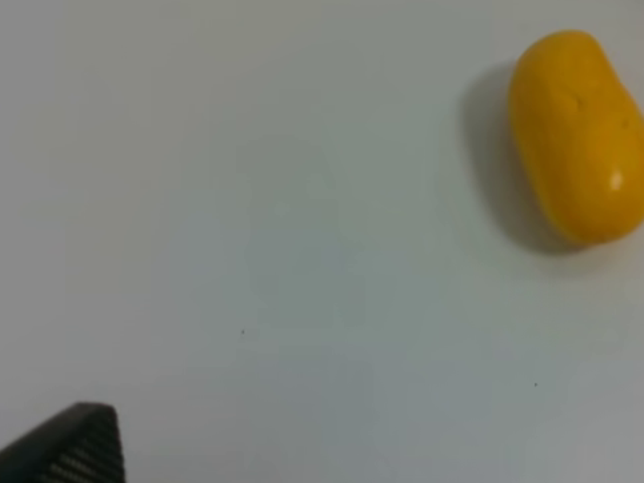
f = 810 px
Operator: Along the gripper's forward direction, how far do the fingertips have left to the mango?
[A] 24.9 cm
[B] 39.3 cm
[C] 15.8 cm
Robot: A
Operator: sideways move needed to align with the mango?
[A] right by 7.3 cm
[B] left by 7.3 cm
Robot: A
